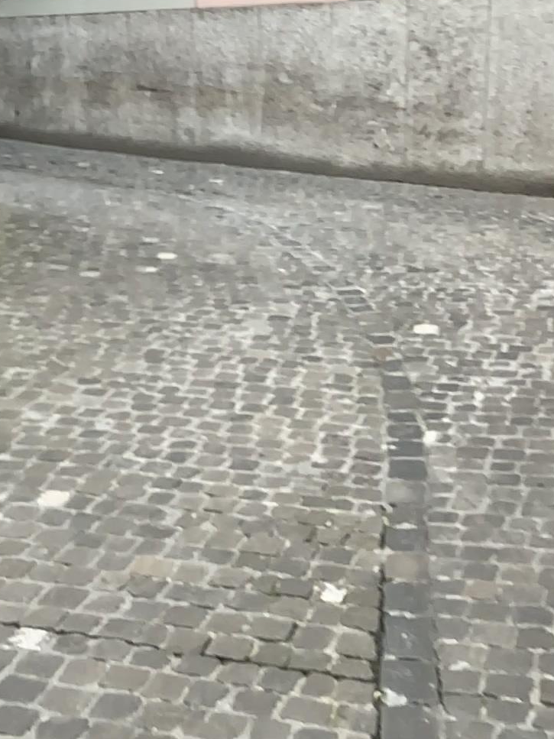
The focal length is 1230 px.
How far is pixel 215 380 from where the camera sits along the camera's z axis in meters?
4.49

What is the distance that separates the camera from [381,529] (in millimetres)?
3338

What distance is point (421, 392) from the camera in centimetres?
436

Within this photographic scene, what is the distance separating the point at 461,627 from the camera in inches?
111

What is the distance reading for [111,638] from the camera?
2795mm

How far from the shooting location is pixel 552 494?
353 cm

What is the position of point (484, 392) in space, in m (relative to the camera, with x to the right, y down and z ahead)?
(0.74, 0.08, 4.34)

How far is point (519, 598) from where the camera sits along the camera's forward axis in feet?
9.68

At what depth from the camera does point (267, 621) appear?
9.42 ft

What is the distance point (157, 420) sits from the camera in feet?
13.5
